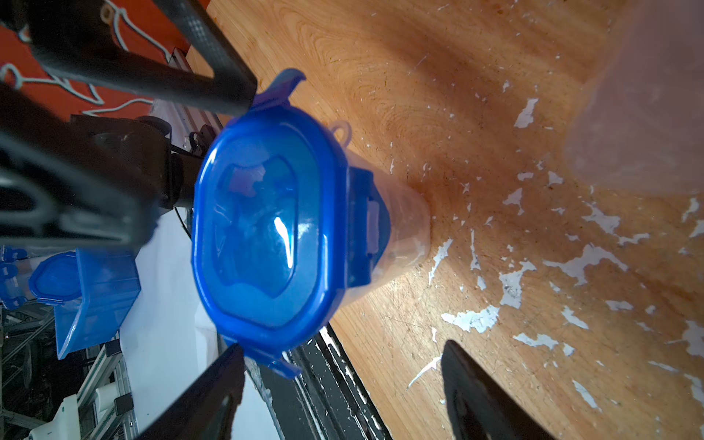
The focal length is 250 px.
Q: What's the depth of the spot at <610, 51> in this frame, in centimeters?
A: 14.9 cm
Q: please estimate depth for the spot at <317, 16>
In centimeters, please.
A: 27.7 cm
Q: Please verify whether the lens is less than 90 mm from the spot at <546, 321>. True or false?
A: False
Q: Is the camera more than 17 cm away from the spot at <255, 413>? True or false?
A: True
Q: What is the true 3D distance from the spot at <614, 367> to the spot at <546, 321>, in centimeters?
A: 3.5 cm
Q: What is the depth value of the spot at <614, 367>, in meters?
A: 0.141 m
